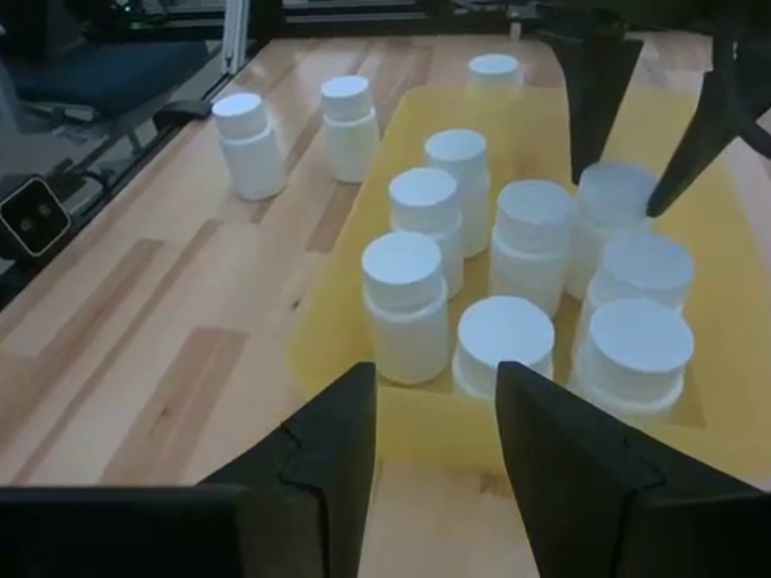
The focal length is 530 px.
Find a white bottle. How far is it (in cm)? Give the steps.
Position in the image: (251, 151)
Edge pixels: (235, 96), (265, 197)
Span in pixels = √((265 - 235)² + (197 - 96)²) = 105 px
Physical span ≈ 7.5 cm
Distance from the camera = focal length · physical span / span in pixels = 530 · 7.5 / 105 = 37.9 cm
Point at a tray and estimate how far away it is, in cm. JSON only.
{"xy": [434, 431], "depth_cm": 20.5}
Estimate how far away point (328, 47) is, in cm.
63.1
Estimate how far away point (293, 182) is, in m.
0.418
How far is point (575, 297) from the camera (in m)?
0.292
